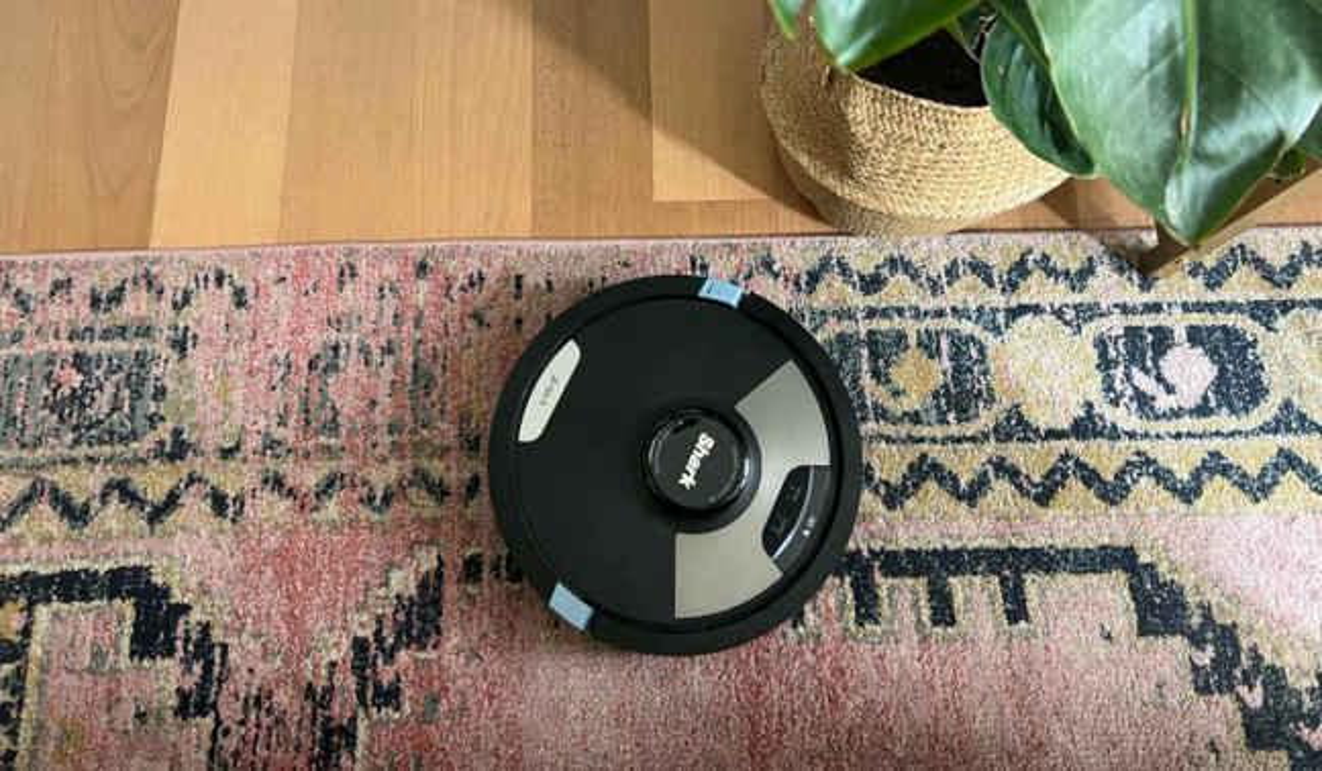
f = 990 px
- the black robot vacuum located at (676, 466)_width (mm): 347
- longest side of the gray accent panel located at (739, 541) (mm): 243
